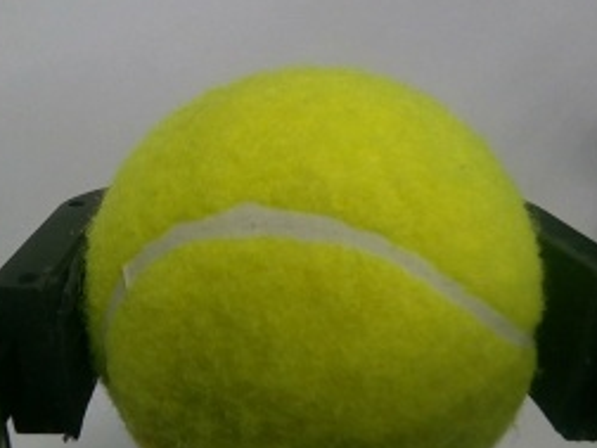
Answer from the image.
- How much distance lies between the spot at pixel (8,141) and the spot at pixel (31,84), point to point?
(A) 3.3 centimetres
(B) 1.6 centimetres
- (A)
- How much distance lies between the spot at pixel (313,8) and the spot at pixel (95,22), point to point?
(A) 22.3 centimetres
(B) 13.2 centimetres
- (B)
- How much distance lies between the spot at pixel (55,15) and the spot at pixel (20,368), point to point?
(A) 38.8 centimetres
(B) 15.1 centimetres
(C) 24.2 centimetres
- (C)
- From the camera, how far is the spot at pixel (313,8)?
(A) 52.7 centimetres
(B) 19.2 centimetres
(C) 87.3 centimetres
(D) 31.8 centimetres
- (D)
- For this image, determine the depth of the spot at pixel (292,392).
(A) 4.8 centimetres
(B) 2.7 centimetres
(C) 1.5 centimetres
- (A)
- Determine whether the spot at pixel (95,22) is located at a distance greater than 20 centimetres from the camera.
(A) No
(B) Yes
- (B)
